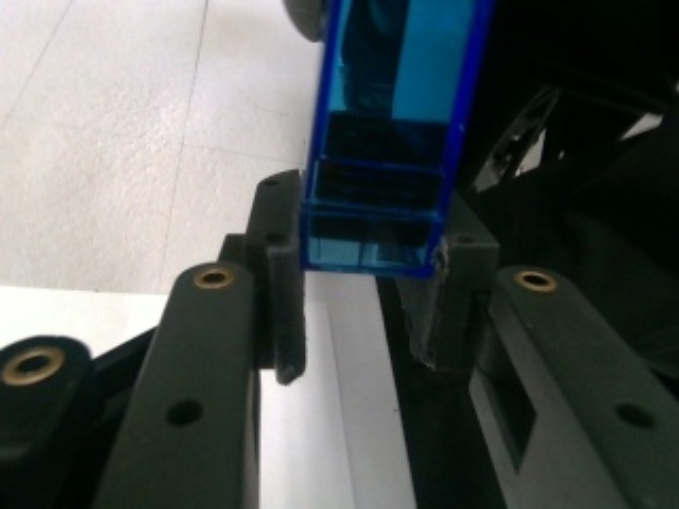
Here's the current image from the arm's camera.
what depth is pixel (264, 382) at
Close to 0.195 metres.

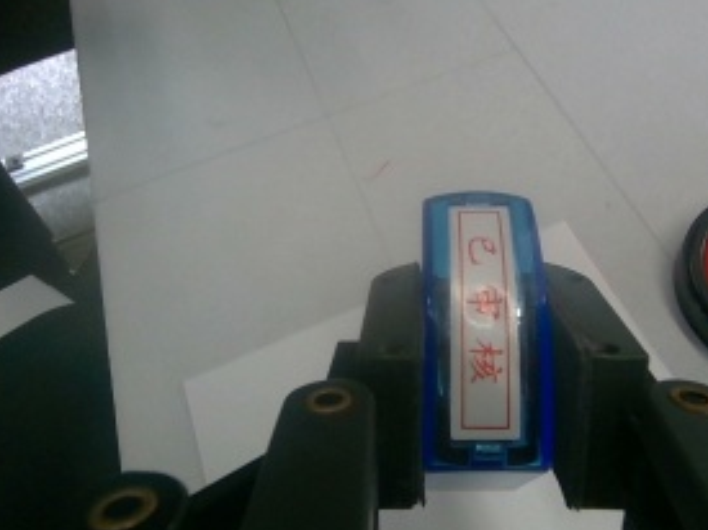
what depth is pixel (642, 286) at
Close to 0.182 metres.

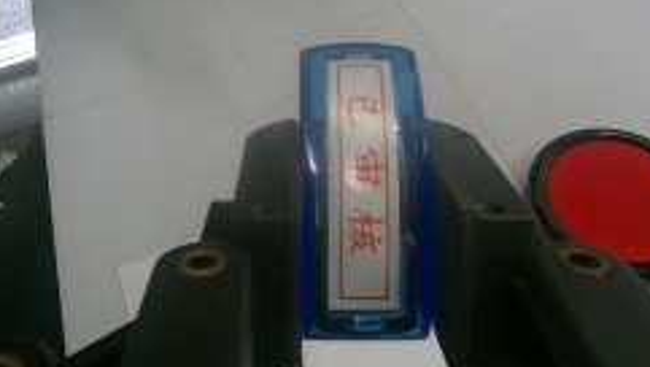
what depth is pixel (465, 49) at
Close to 0.300 metres.

